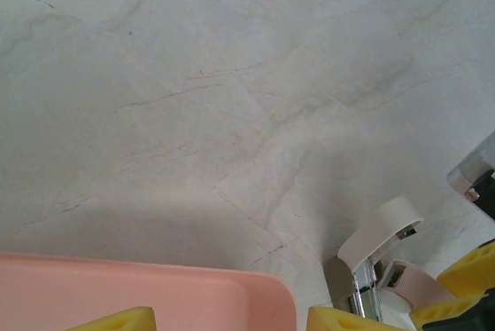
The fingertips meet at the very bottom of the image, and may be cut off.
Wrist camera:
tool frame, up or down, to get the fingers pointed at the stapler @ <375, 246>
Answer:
Down
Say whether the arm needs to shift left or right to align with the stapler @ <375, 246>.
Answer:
Right
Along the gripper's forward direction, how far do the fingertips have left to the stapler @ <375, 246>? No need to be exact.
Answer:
Approximately 90 millimetres
